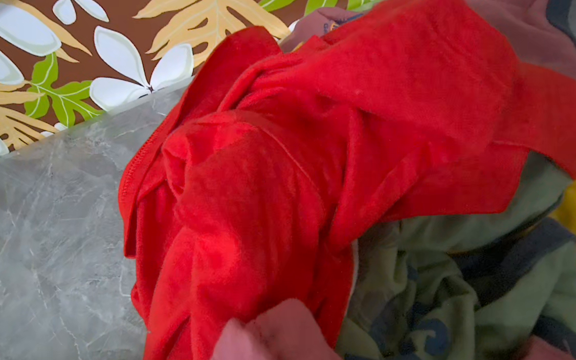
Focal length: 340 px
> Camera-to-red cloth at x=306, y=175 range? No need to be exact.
143 millimetres
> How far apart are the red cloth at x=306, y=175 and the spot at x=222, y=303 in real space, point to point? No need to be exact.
58 millimetres
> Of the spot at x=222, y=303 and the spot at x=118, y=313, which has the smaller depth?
the spot at x=222, y=303
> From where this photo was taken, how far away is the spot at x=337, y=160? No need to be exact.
158 millimetres
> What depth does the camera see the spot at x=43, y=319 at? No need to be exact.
420 millimetres
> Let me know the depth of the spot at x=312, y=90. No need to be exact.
172 millimetres
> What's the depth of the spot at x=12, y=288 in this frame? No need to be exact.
478 millimetres
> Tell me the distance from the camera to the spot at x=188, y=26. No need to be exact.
489 millimetres
